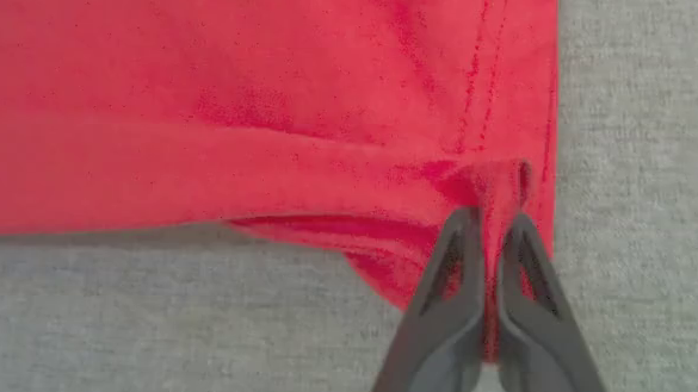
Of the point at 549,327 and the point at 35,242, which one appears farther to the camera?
the point at 35,242

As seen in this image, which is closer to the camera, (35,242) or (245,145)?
(245,145)

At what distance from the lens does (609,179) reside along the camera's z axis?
135mm

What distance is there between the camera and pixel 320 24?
16.3 cm

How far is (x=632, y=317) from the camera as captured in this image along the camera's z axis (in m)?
0.125

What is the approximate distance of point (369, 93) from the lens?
0.153 meters

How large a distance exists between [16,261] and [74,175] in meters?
0.034

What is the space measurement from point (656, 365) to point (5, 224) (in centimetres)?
17.4

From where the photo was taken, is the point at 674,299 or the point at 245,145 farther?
the point at 245,145

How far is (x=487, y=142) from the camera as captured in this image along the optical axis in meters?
0.135

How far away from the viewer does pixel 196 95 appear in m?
0.172

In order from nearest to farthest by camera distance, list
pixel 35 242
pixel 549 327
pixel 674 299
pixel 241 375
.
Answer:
pixel 549 327
pixel 674 299
pixel 241 375
pixel 35 242

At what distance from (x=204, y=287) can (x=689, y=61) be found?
0.454ft

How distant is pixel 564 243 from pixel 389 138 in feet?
0.164

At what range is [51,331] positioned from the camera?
17.8 centimetres

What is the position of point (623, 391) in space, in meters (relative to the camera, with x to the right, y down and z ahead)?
(0.060, 0.043, 0.122)

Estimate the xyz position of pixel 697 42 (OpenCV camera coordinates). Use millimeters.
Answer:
(89, -40, 137)

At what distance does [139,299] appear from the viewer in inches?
6.73

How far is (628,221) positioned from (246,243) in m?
0.098

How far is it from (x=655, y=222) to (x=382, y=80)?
0.077 m

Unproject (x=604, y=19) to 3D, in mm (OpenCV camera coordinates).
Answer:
(68, -47, 147)

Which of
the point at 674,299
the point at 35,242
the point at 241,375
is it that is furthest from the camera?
the point at 35,242

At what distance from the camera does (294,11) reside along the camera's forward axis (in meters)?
0.167
